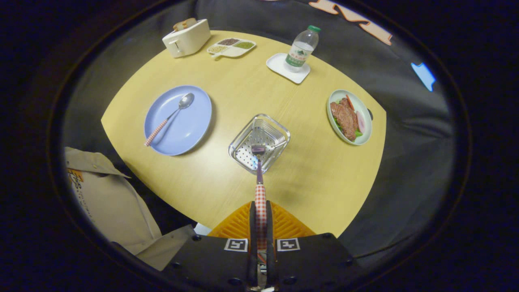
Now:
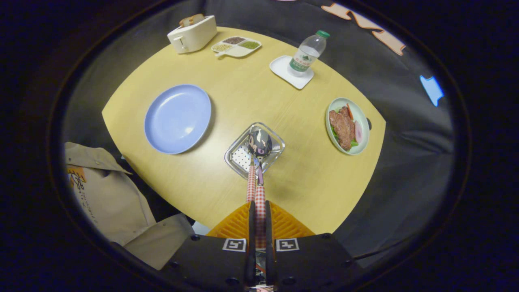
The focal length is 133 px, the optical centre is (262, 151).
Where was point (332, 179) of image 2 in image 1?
[341, 172]
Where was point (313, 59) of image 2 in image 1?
[308, 54]
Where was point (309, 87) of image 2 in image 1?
[307, 81]
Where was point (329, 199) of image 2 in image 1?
[339, 193]
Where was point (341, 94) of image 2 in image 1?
[339, 86]
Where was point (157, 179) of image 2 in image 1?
[160, 183]
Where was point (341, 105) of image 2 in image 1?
[341, 96]
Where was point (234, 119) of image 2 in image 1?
[235, 116]
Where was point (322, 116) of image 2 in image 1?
[324, 108]
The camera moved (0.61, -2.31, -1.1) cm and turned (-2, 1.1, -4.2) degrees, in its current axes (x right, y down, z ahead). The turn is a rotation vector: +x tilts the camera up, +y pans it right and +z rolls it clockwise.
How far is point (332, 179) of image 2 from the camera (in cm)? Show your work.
Same point in image 1: (341, 172)
Lens distortion: too large to triangulate
Estimated depth ≈ 35.3 cm
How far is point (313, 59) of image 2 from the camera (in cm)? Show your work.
Same point in image 1: (308, 54)
Lens distortion: too large to triangulate
Estimated depth ≈ 25.0 cm
